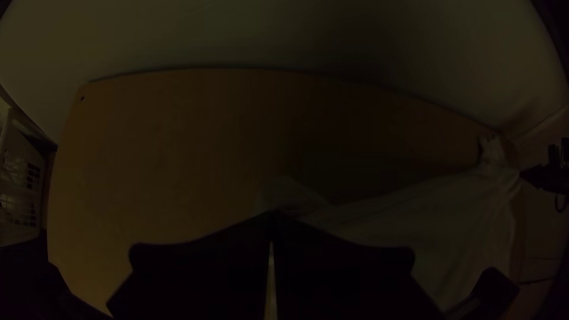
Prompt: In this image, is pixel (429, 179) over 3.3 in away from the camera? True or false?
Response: true

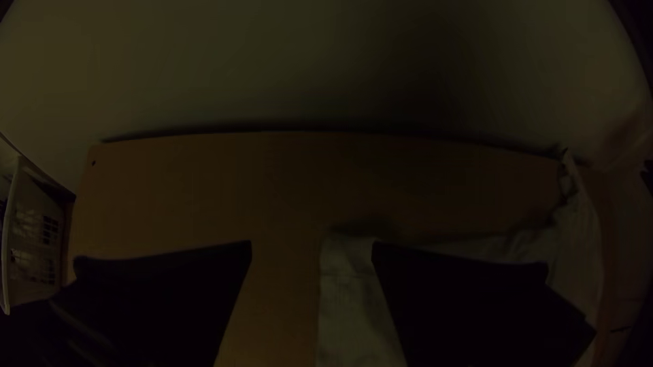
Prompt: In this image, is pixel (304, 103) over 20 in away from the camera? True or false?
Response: false

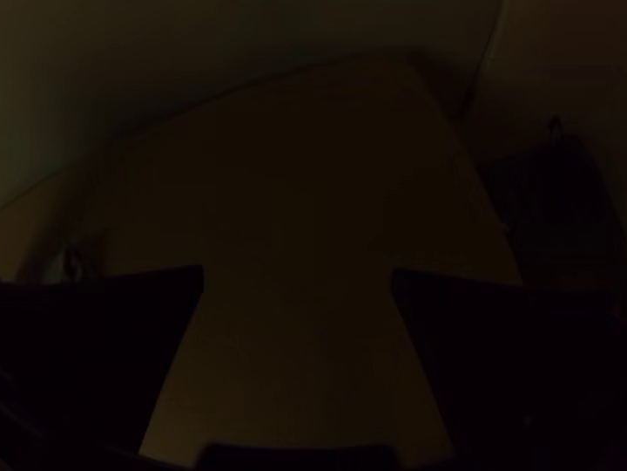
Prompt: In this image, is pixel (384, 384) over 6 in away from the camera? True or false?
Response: true

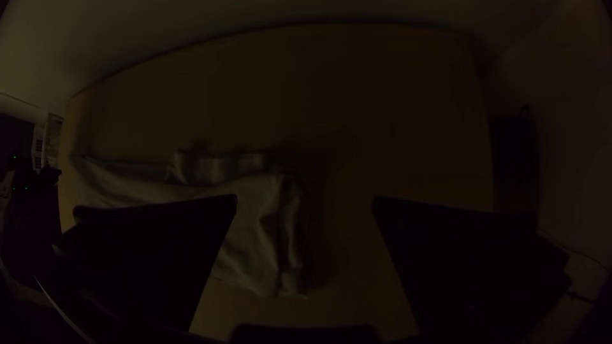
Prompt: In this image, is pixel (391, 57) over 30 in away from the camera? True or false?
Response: false

